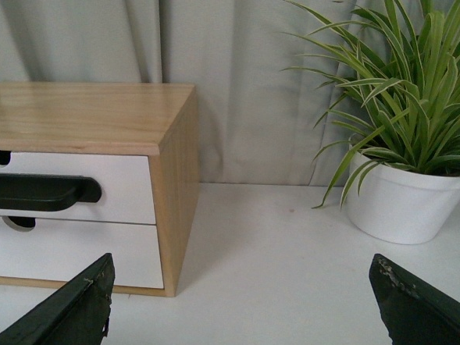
[INFO] the white pot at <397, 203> along-axis distance ahead of gripper: 304 mm
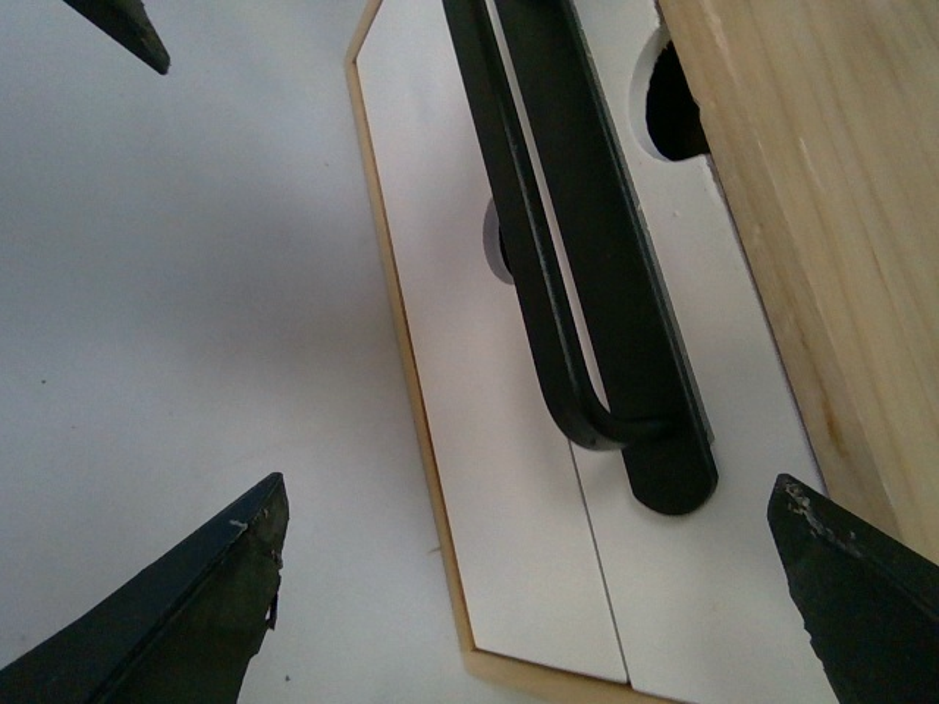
[INFO] the handle at <587, 250> along-axis distance ahead of gripper: 83 mm
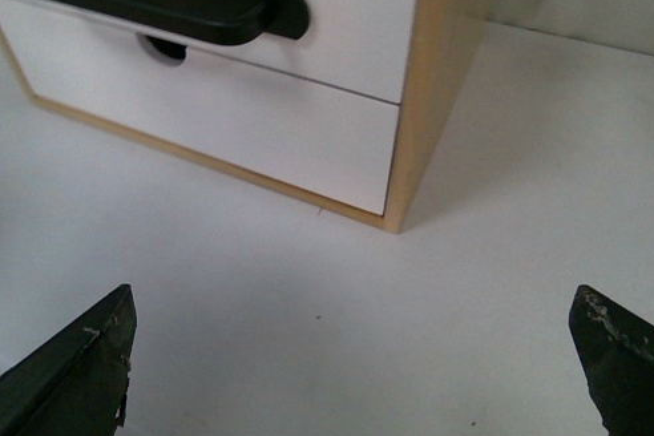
[INFO] the drawer at <351, 3> along-axis distance ahead of gripper: 184 mm
